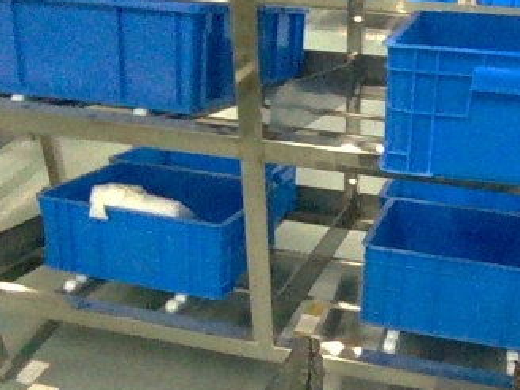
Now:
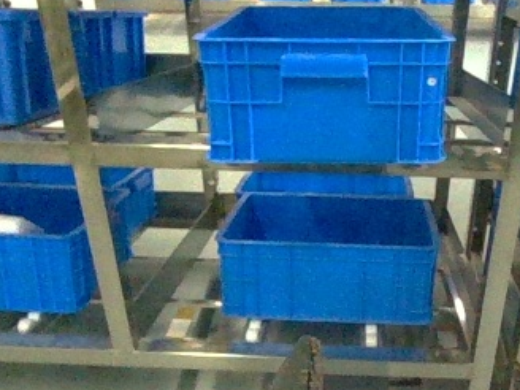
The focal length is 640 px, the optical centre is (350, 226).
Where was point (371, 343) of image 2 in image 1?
[511, 370]
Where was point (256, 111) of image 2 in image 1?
[438, 123]
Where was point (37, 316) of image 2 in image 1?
[183, 298]
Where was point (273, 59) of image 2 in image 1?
[465, 71]
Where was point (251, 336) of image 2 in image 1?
[388, 347]
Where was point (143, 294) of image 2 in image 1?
[285, 289]
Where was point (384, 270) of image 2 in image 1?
out of view
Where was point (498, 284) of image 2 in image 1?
out of view
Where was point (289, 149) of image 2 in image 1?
[467, 166]
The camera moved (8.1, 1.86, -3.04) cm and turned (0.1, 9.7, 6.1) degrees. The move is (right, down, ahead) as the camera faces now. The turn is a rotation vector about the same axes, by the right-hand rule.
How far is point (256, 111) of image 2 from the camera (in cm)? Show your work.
Same point in image 1: (438, 123)
Lens distortion: small
Corrected for the turn = (438, 123) rotated by (-0.1, -9.7, -6.1) degrees = (318, 122)
Shift in x = 318 - 256 = 62 px
Pixels from centre = 318 - 350 = -32 px
Depth = (focal length * move right - pixels from centre * move ahead) / shift = (640 * 8.1 - (-32) * (-3.04)) / 62 = (5184 - 97.28) / 62 = 5086.72 / 62 = 82.0 cm
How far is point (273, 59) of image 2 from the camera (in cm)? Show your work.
Same point in image 1: (465, 71)
Lens distortion: small
Corrected for the turn = (465, 71) rotated by (-0.1, -9.7, -6.1) degrees = (339, 69)
Shift in x = 339 - 273 = 66 px
Pixels from centre = 339 - 350 = -11 px
Depth = (focal length * move right - pixels from centre * move ahead) / shift = (640 * 8.1 - (-11) * (-3.04)) / 66 = (5184 - 33.44) / 66 = 5150.56 / 66 = 78.0 cm
